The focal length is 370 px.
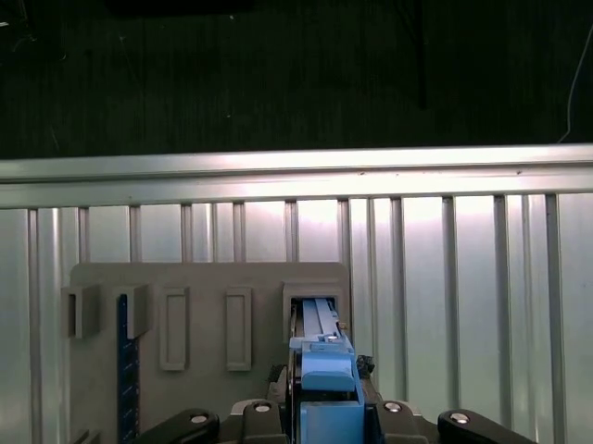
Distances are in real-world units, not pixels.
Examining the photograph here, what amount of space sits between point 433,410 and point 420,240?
0.13m

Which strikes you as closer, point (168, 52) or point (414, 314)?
point (414, 314)

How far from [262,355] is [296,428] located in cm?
15.1

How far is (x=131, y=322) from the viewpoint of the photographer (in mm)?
247

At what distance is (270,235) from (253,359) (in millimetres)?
91

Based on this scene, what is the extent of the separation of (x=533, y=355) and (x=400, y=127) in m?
0.90

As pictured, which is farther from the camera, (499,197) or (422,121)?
(422,121)

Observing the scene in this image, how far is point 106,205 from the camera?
0.28m

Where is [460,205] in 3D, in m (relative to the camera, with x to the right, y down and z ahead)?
(0.125, -0.015, 0.278)

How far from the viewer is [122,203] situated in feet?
0.91

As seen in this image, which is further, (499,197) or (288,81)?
(288,81)

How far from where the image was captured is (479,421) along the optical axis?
10.2 centimetres

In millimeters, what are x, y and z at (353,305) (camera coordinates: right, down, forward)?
(43, 60, 277)

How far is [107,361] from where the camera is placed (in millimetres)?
267

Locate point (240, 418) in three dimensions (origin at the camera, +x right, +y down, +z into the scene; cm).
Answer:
(-1.6, 5.6, 10.6)

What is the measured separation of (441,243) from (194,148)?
3.044ft

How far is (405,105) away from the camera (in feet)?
3.54

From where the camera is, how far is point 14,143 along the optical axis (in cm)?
108.6

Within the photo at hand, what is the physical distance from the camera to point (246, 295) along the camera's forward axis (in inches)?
10.32

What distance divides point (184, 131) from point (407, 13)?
749 millimetres

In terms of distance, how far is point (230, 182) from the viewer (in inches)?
10.92
